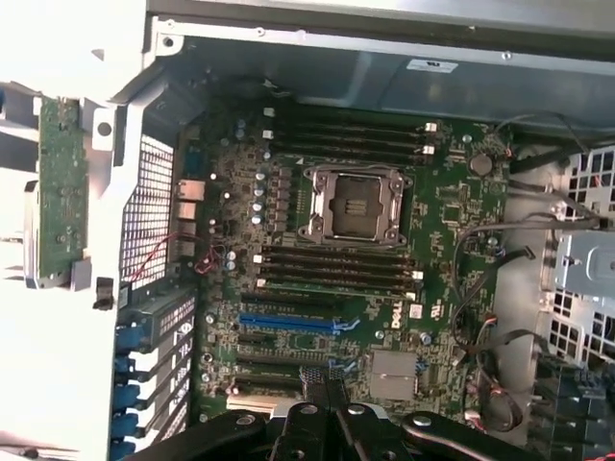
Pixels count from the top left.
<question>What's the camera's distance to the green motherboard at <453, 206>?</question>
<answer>approximately 0.36 m</answer>
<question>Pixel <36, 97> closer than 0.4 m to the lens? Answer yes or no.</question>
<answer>yes</answer>
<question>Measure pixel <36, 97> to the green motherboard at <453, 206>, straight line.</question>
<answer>approximately 0.37 m</answer>
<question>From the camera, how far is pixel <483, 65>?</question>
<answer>approximately 0.23 m</answer>
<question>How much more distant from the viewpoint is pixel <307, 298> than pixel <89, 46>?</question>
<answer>approximately 0.15 m</answer>
